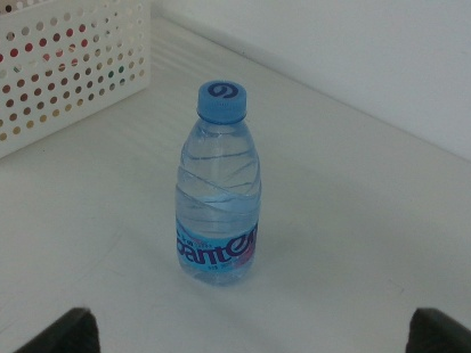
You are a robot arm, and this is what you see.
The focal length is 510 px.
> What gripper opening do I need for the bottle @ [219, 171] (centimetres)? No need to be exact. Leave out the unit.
6
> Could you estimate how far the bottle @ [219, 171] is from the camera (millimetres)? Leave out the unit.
338
